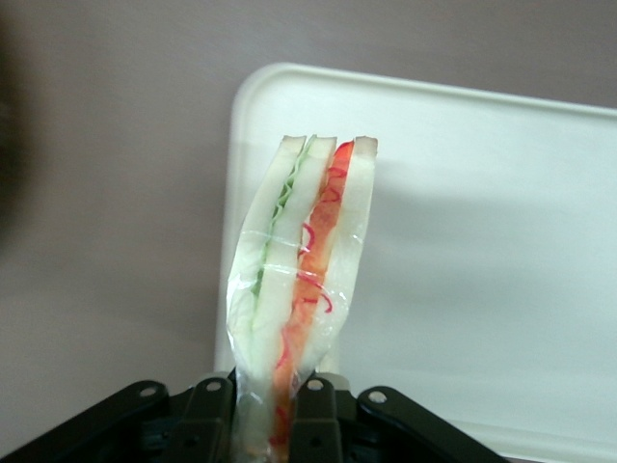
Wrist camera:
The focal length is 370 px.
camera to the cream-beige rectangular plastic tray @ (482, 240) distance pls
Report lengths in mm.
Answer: It's 262 mm away.
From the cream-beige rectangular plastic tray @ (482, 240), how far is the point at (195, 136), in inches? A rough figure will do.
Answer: 8 in or so.
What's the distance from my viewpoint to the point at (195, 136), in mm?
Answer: That's 254 mm.
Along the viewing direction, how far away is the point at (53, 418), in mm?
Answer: About 329 mm.
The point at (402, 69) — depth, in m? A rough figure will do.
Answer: I'd estimate 0.23 m.
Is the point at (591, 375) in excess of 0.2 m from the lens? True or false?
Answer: True
